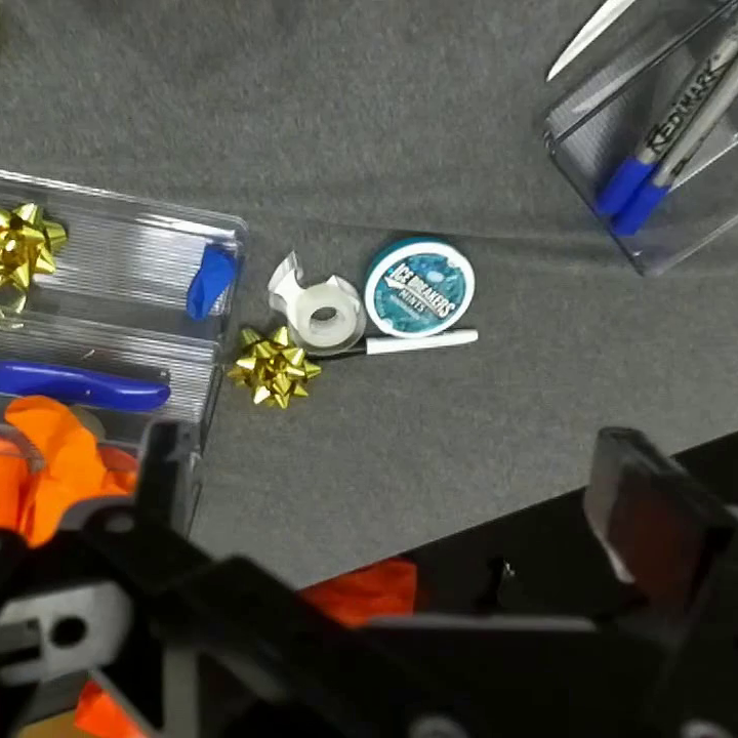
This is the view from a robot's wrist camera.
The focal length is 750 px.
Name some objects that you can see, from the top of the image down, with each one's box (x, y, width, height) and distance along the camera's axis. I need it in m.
- blue plastic handle: [596, 157, 60, 58], 0.484 m
- blue plastic handle: [612, 181, 58, 55], 0.500 m
- teal mint tin: [364, 237, 111, 100], 0.537 m
- clear tape roll: [268, 252, 98, 104], 0.567 m
- gold gift bow: [228, 326, 94, 83], 0.574 m

